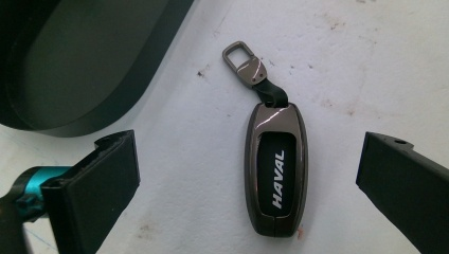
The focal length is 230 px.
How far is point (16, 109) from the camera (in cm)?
20.5
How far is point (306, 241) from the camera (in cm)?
15.1
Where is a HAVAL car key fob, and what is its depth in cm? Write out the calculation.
Position in the image: (276, 140)
Opposite edges: (259, 59), (286, 236)
Apparent span = √((286 - 259)² + (236 - 59)²) = 179 px
Real span ≈ 12.6 cm
Depth = focal length × real span / apparent span = 230 × 12.6 / 179 = 16.2 cm
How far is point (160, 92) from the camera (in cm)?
19.2
